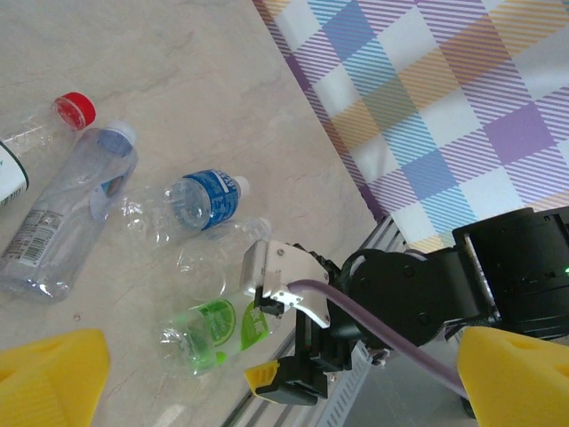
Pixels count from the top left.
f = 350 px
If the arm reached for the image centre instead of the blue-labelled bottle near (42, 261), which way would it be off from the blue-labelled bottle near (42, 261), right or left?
Right

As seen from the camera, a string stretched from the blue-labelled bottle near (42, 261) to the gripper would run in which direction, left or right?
Right

